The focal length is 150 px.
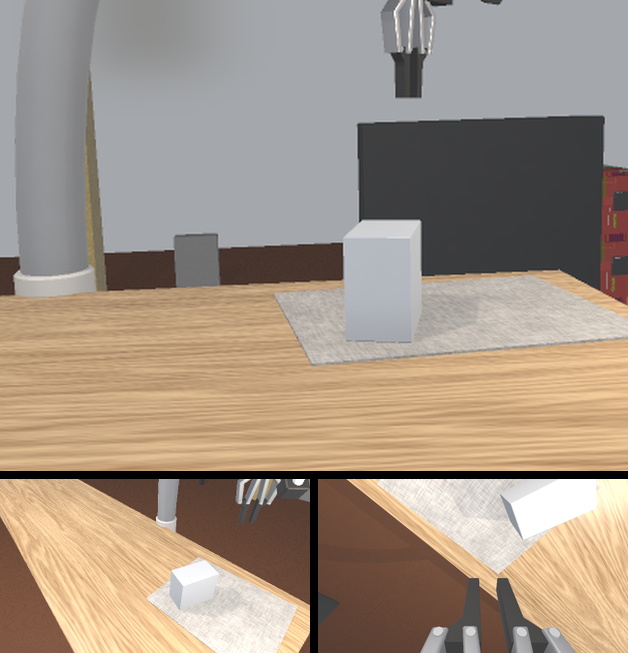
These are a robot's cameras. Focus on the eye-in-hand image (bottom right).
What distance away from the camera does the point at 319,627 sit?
1654 millimetres

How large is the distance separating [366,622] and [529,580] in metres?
1.88

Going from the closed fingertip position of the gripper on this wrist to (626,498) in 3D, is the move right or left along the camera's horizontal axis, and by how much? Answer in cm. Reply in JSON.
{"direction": "right", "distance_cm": 26.7}

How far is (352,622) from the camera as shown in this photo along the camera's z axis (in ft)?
5.26

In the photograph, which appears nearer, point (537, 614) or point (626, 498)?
point (626, 498)

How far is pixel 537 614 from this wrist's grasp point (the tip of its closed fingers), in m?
0.41

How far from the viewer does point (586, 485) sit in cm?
17.3

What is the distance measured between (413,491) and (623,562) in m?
0.48

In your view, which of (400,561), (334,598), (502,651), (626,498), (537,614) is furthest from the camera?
(502,651)

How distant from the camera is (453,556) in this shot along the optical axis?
0.33 m

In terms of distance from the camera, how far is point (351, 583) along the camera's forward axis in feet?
4.23

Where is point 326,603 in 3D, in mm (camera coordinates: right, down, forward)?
(-1345, 344, 1343)

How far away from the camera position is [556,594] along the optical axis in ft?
1.31

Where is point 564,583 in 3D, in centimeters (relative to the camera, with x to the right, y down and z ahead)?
(23.7, 4.6, 37.8)

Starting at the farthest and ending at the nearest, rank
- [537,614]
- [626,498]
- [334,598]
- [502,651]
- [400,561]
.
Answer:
[502,651], [334,598], [400,561], [537,614], [626,498]

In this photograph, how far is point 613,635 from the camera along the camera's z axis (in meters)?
0.51

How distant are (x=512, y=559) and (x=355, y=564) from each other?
1.33 meters

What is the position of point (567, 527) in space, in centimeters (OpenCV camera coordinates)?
(19.1, -7.7, 29.6)

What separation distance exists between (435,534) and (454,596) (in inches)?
44.71

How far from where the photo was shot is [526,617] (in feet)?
1.49

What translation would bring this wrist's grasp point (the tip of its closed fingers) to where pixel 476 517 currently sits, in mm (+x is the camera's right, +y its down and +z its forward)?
(-3, -108, 173)

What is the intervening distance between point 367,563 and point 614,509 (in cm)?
143.1

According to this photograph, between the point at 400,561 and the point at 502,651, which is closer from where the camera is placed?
the point at 400,561

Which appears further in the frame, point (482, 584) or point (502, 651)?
point (502, 651)

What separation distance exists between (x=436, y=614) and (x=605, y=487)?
5.088ft

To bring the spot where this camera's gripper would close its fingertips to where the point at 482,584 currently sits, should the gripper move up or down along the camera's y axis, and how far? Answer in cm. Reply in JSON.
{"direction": "down", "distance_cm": 3.5}

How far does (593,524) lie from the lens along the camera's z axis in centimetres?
29.2
